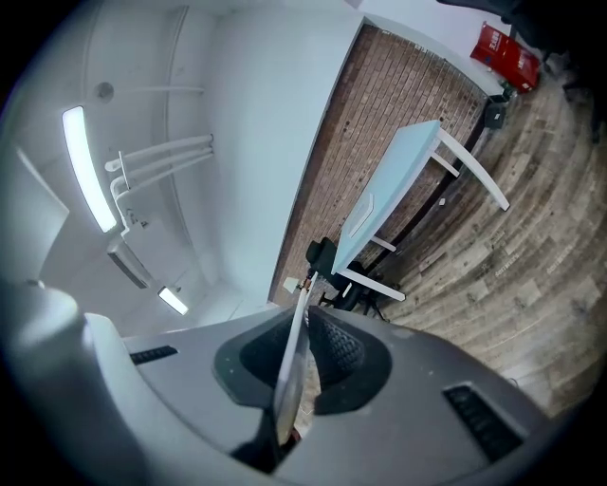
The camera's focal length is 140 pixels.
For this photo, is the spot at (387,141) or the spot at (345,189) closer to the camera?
spot at (387,141)
